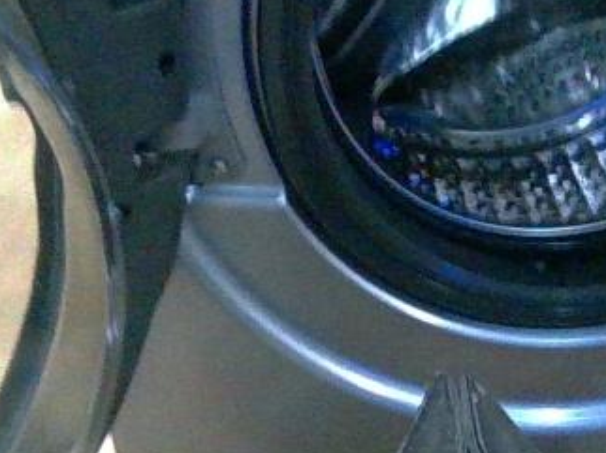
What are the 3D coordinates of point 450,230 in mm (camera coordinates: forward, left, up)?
(507, -101, -3)

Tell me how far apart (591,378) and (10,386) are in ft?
1.168

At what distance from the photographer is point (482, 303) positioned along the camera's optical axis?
0.475m

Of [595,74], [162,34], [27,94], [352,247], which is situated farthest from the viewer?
[595,74]

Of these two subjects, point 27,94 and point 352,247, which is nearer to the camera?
point 27,94

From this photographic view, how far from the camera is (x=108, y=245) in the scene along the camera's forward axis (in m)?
0.279

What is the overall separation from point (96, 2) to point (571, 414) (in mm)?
393

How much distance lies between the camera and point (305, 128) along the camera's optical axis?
1.380ft

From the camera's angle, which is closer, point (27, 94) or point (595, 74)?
point (27, 94)

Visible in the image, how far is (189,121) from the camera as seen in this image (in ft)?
1.278

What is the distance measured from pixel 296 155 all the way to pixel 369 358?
149 mm

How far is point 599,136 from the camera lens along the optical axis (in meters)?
0.826

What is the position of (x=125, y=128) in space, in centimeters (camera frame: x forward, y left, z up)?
(33.5, 7.6, 4.2)

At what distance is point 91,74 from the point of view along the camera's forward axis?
307 millimetres

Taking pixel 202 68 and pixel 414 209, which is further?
pixel 414 209

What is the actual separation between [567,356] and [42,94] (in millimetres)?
366

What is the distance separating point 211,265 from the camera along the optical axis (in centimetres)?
45.3

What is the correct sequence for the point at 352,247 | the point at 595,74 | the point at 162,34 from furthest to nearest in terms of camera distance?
1. the point at 595,74
2. the point at 352,247
3. the point at 162,34

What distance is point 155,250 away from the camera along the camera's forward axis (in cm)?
39.1

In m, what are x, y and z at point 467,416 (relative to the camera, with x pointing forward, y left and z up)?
(0.085, -0.019, -0.022)

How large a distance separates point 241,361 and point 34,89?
0.281 meters

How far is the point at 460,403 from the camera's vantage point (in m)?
0.088

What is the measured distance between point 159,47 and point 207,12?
3.9 centimetres
